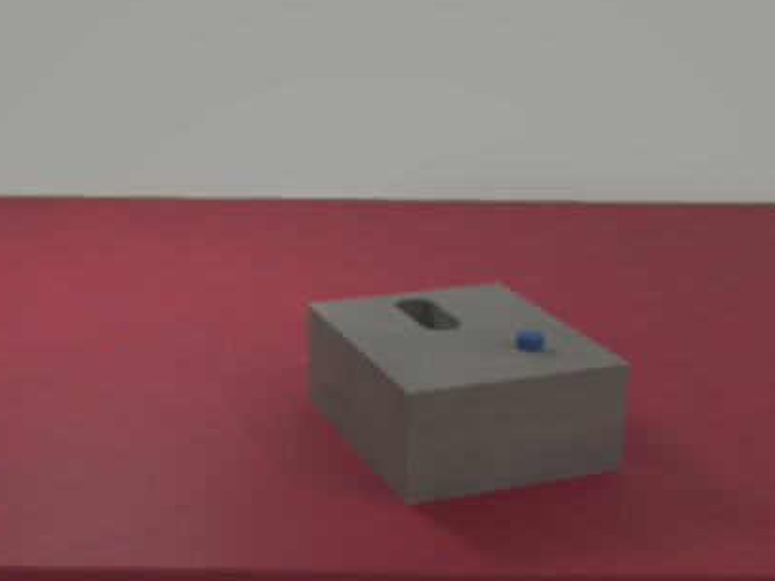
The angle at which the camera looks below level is 17 degrees.
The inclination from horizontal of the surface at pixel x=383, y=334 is 0 degrees.
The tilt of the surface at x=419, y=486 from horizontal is 90 degrees.
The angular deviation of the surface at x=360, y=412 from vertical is 0 degrees.
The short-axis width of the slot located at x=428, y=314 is 0.029 m.
